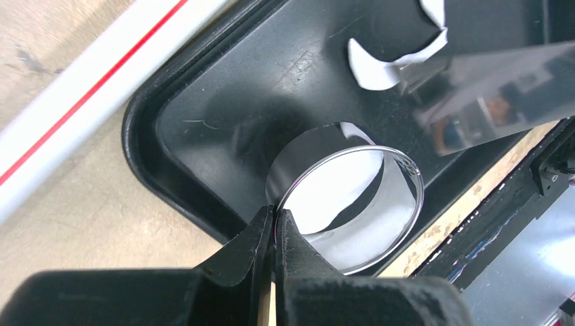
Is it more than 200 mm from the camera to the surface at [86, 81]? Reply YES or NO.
NO
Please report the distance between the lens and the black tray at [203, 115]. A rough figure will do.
169 mm
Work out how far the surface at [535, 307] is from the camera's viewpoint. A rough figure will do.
553 mm
